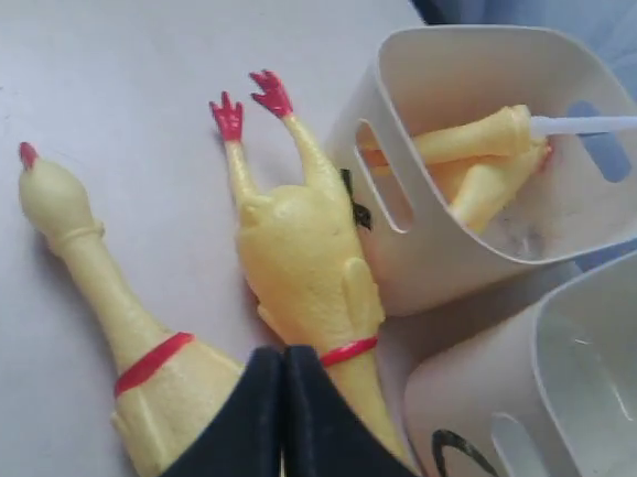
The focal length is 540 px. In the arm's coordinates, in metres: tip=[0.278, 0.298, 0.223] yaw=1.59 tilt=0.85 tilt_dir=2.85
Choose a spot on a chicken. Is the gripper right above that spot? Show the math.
Chicken: pixel (308, 272)
Spot straight below the gripper: (151, 448)
Error right in the image ≈ 0.082 m
Error up in the image ≈ 0.104 m
Image right, in the arm's axes = (cos(yaw), sin(yaw)) = (cos(1.59), sin(1.59)) = (-0.019, 1.000)
Image up, in the arm's axes = (-sin(yaw), cos(yaw)) = (-1.000, -0.019)
Move = error right * image right + error up * image up = 0.082 * (-0.019, 1.000) + 0.104 * (-1.000, -0.019) = (-0.106, 0.080) m
New position = tip + move = (0.278, 0.298) + (-0.106, 0.080) = (0.172, 0.378) m
Distance to move = sqrt((-0.106)^2 + 0.080^2) = 0.133 m
Lined up (within 0.02 m)? 0.133 >= 0.02, so no
